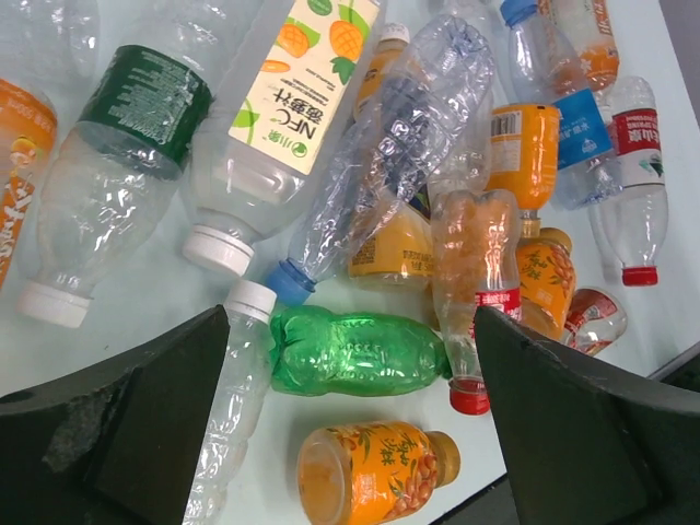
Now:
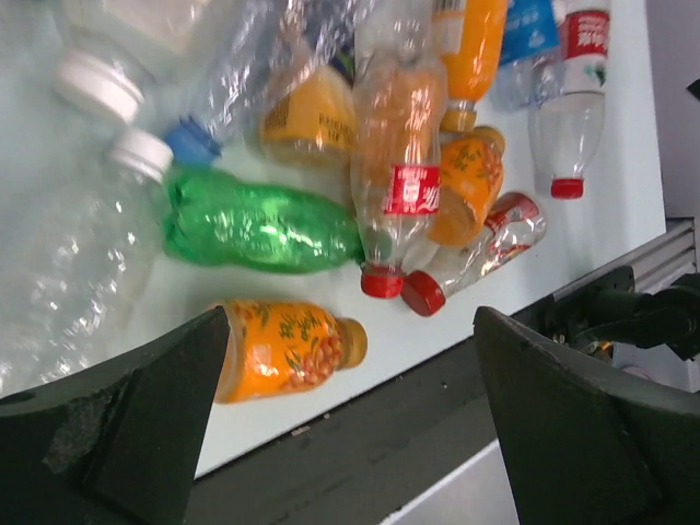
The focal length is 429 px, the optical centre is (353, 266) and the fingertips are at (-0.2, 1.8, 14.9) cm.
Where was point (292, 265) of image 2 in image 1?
[386, 388]
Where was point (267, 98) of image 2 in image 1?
[355, 238]
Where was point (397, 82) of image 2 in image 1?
[473, 217]
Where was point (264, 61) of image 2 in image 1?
[351, 208]
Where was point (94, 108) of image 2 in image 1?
[215, 269]
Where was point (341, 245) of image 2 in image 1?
[430, 365]
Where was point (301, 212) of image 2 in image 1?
[390, 337]
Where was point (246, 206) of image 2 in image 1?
[342, 337]
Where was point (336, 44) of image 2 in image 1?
[414, 187]
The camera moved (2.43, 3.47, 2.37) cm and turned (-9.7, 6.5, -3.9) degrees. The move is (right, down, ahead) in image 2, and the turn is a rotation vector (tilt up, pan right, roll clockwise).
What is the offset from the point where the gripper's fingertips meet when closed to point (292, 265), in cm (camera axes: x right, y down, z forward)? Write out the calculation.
Same point in image 1: (386, 388)
Lens distortion: small
Without the rotation = (386, 388) rotated by (9.7, -6.5, 3.9) degrees = (331, 313)
Parallax in y = 313 - 265 = 48 px
Pixels from centre = 313 - 266 = 47 px
Depth = (focal length * move down - pixels from centre * move ahead) / parallax = (429 * 3.47 - 47 * 2.37) / 48 = (1488.63 - 111.39) / 48 = 1377.24 / 48 = 28.7 cm
Right of the camera = (x - centre x) * depth / focal length = (292 - 353) * 28.7 / 429 = -4.1 cm
Down from the camera = (y - centre y) * depth / focal length = (265 - 266) * 28.7 / 429 = -0.1 cm
Offset = (right, down, depth) - fingertips = (-4.1, -0.1, 28.7) - (-0.2, 1.8, 14.9) = (-3.9, -1.9, 13.8) cm
Between the fingers? no
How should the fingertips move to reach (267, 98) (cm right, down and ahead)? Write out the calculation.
Same point in image 1: (355, 238)
Lens distortion: small
Without the rotation = (355, 238) rotated by (9.7, -6.5, 3.9) degrees = (310, 162)
Parallax in y = 162 - 98 = 64 px
Pixels from centre = 162 - 266 = -104 px
Depth = (focal length * move down - pixels from centre * move ahead) / parallax = (429 * 3.47 - (-104) * 2.37) / 64 = (1488.63 - (-246.48)) / 64 = 1735.11 / 64 = 27.1 cm
Right of the camera = (x - centre x) * depth / focal length = (267 - 353) * 27.1 / 429 = -5.4 cm
Down from the camera = (y - centre y) * depth / focal length = (98 - 266) * 27.1 / 429 = -10.6 cm
Offset = (right, down, depth) - fingertips = (-5.4, -10.6, 27.1) - (-0.2, 1.8, 14.9) = (-5.2, -12.4, 12.2) cm
Between the fingers? no
